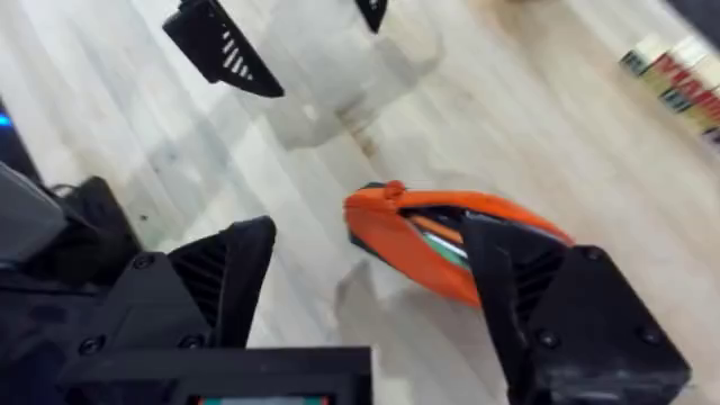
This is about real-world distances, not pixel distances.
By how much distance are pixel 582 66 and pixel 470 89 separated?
134 mm

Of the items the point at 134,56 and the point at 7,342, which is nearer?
the point at 7,342

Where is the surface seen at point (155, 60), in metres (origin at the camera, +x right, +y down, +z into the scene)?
(-0.281, -0.183, 0.552)

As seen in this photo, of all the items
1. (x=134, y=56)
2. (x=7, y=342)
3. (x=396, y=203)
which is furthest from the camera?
(x=134, y=56)

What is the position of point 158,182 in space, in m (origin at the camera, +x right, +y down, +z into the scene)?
(-0.261, -0.017, 0.518)

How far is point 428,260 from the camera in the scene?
15.32 inches

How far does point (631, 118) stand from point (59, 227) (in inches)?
23.51

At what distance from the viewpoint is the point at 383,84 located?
51.3cm

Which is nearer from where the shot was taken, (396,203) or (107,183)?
(396,203)

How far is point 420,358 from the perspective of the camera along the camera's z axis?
446mm

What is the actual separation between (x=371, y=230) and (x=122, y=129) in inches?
14.44

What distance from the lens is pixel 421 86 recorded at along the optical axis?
20.00 inches

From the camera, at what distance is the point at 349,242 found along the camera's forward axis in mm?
479

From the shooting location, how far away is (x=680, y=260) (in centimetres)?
43.7

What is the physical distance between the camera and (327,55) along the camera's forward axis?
52.9cm

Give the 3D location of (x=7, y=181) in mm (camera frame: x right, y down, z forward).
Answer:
(-275, -11, 316)

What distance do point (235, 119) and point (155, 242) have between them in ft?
0.59

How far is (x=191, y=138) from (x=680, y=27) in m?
0.61

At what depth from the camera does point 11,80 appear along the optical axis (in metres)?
0.57

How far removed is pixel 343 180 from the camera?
1.621 feet

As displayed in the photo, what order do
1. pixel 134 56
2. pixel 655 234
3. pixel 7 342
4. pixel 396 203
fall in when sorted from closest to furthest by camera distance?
pixel 396 203 < pixel 655 234 < pixel 7 342 < pixel 134 56

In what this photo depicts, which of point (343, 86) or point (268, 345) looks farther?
point (343, 86)
